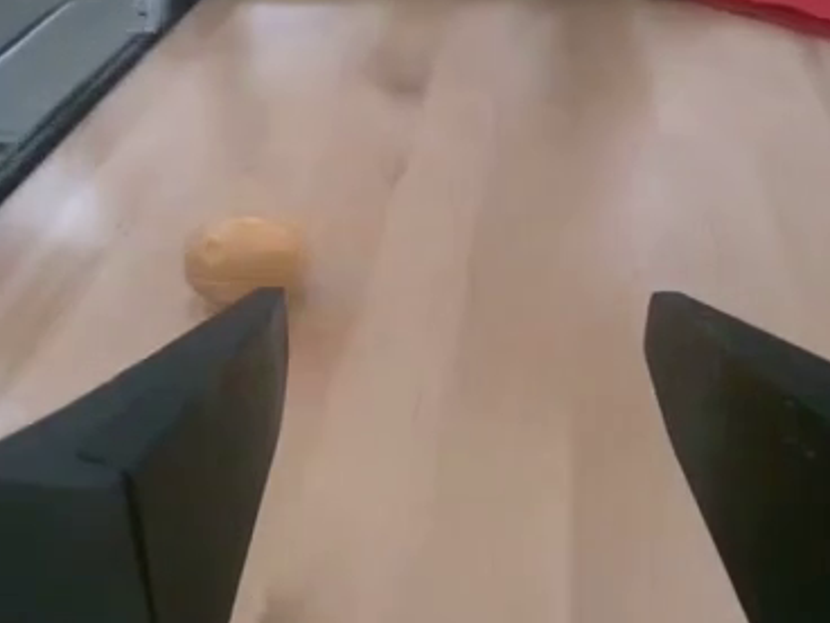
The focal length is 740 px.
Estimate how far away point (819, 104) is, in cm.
42.5
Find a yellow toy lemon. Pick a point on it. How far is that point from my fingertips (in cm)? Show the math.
Where the fingertips would meet: at (466, 342), depth ≈ 10.9 cm
Yellow toy lemon: at (244, 249), depth ≈ 32.5 cm
Ahead = object depth − fingertip depth = 32.5 − 10.9 = 21.6 cm
Right of the fingertips ≈ -7.7 cm
Down from the fingertips ≈ -0.4 cm
Distance = √(ahead² + right² + down²) = √(21.6² + (-7.7)² + (-0.4)²) = 22.9 cm
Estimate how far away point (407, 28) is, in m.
0.567
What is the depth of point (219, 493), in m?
0.080
